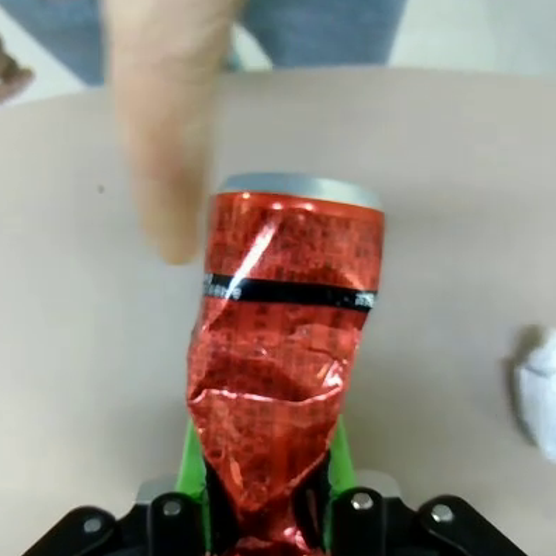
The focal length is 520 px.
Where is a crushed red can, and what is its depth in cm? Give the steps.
Pixel: (294, 249)
Opposite edges: (189, 383), (340, 408)
Span in pixels = sqrt((340 - 189)**2 + (408 - 383)**2) = 153 px
Physical span ~ 4.1 cm
Depth = focal length * physical span / span in pixels = 520 * 4.1 / 153 = 13.9 cm
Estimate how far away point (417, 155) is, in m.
0.183
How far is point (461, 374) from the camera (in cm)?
18.4
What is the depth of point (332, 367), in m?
0.135
